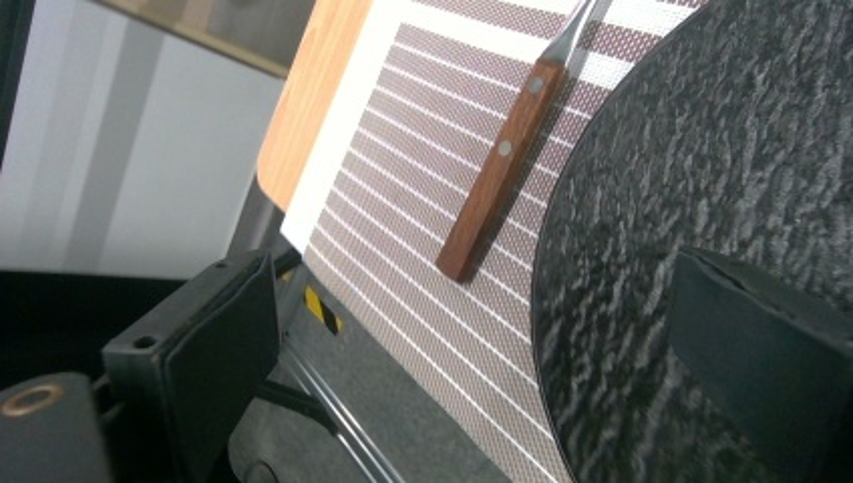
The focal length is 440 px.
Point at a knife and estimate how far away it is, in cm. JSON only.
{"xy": [465, 244], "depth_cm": 18.9}
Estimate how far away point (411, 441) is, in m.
0.995
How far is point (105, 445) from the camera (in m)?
0.048
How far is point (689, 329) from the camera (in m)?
0.087
